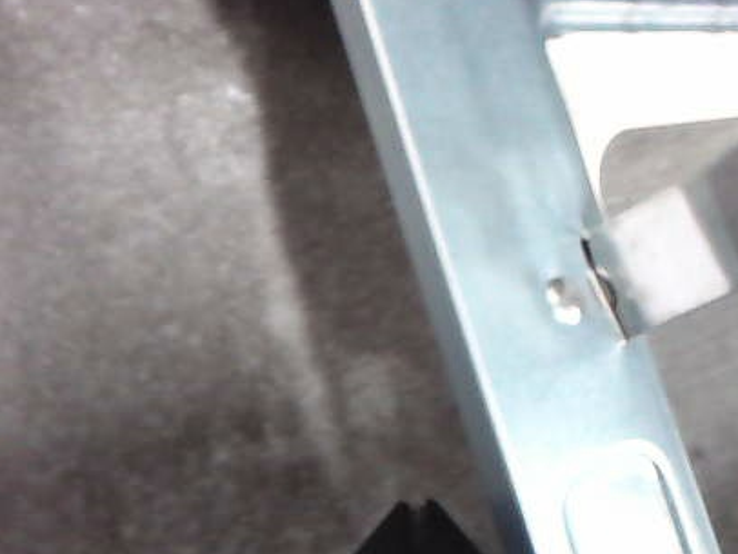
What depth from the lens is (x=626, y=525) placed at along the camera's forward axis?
98 mm

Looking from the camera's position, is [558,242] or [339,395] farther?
[339,395]

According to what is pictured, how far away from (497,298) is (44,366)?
0.064 m

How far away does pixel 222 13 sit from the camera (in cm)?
14.8

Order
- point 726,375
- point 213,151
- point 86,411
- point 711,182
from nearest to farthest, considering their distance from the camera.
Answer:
point 711,182 → point 86,411 → point 213,151 → point 726,375

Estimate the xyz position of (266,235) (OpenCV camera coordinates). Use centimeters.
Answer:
(-1.7, -0.7, 14.1)

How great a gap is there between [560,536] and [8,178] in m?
0.090

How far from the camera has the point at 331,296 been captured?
5.67 inches

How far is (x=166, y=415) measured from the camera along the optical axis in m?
0.124

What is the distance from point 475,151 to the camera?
0.104m

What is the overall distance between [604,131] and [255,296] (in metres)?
0.070

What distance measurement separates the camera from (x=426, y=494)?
0.470 ft

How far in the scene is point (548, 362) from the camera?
0.099m

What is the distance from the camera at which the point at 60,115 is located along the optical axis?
12.8 cm

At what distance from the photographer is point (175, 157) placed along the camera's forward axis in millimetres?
136

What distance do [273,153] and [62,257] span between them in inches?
1.59

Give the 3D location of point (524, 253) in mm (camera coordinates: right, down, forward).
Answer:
(19, -3, 102)

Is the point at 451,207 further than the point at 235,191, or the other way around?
the point at 235,191

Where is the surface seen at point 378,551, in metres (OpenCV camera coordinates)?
(0.001, 0.034, 0.102)

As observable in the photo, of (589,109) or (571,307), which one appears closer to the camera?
(571,307)

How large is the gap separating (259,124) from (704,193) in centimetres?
7.8

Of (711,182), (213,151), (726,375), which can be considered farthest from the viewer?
(726,375)
